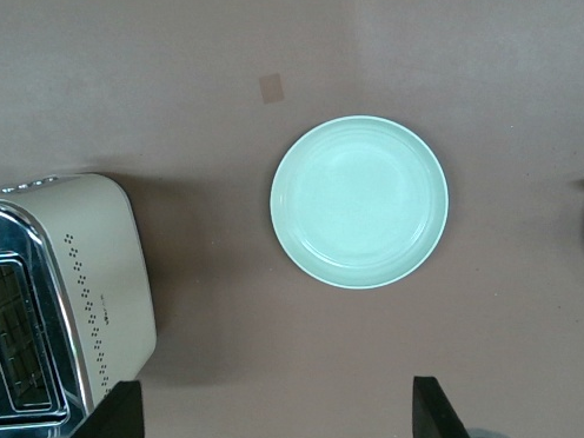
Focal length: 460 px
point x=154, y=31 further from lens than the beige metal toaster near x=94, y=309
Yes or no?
Yes

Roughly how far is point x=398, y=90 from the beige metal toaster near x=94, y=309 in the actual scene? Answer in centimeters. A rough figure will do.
38 cm

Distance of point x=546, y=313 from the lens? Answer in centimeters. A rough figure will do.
55 cm

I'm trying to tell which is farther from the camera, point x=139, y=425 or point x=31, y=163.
Point x=31, y=163

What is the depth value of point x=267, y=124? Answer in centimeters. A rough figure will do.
52 cm

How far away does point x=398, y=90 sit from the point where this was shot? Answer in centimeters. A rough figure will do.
50 cm

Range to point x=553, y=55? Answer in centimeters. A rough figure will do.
48 cm

